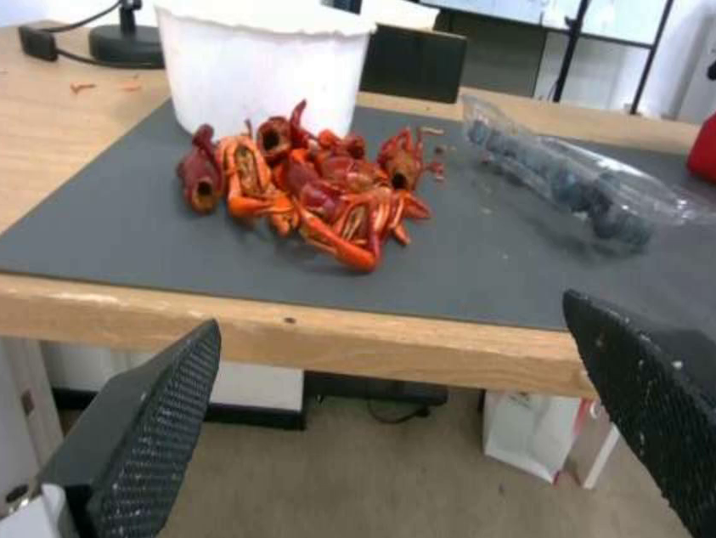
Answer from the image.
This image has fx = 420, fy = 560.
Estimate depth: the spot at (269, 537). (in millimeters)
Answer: Estimated at 957 millimeters.
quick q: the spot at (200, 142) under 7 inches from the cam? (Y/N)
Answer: N
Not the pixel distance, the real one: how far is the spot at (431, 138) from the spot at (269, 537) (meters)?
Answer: They're about 0.801 meters apart.
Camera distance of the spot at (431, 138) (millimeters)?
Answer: 520 millimeters, roughly.
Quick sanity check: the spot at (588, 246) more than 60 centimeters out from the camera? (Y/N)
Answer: N
